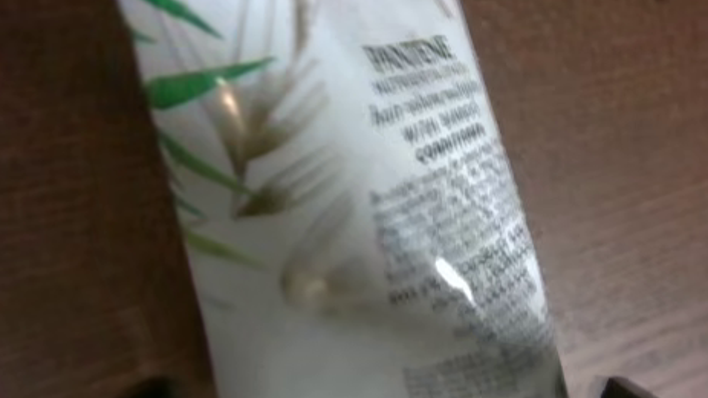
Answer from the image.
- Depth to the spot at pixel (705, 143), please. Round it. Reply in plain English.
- The photo places the spot at pixel (705, 143) at a depth of 15 cm.
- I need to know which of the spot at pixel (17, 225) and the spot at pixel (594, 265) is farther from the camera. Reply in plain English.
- Of the spot at pixel (17, 225) and the spot at pixel (594, 265), the camera is farther from the spot at pixel (594, 265).
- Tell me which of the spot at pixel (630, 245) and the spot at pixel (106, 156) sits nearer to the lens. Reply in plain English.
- For the spot at pixel (630, 245) versus the spot at pixel (106, 156), closer to the camera is the spot at pixel (106, 156).
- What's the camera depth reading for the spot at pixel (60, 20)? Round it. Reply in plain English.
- The spot at pixel (60, 20) is at a depth of 9 cm.
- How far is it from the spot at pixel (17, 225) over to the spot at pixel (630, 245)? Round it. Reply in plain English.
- The spot at pixel (17, 225) and the spot at pixel (630, 245) are 15 cm apart.
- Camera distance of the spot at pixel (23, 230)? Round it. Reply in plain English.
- The depth of the spot at pixel (23, 230) is 9 cm.
